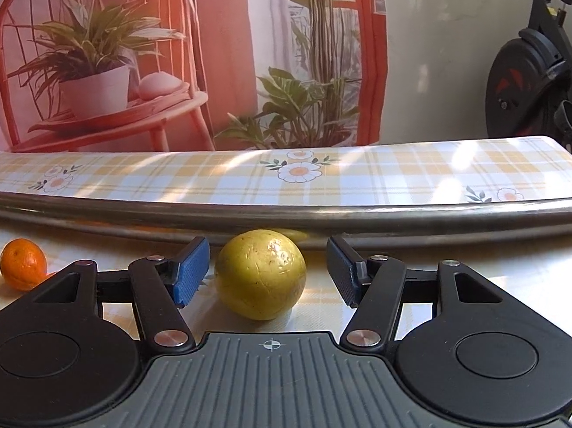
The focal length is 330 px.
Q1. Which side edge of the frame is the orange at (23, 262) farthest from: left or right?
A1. right

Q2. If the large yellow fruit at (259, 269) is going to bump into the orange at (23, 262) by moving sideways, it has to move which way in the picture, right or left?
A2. left

